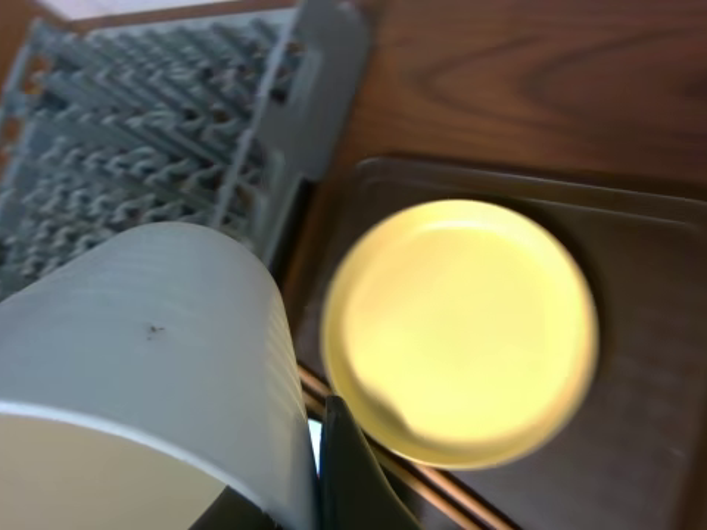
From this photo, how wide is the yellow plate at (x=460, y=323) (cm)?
Roughly 19 centimetres.
